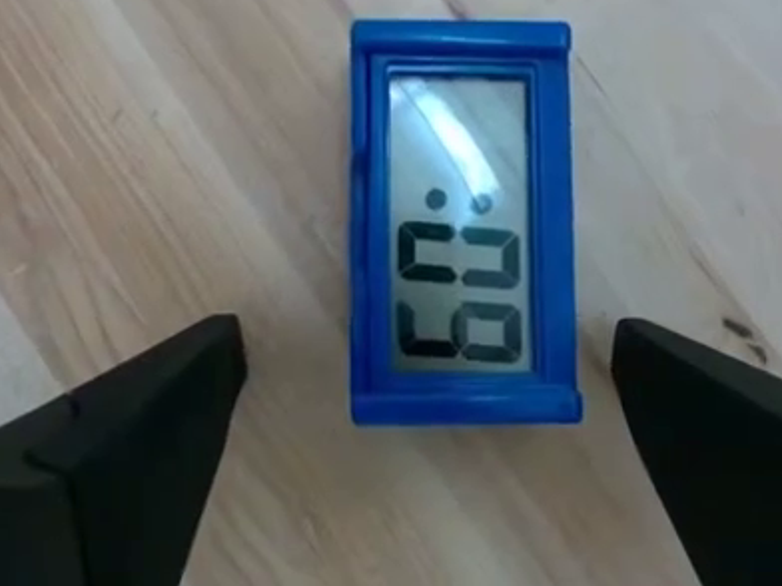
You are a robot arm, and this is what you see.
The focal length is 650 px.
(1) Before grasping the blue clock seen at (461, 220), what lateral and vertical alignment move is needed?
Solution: right: 3 mm and up: 26 mm
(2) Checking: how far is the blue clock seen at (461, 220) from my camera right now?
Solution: around 90 mm
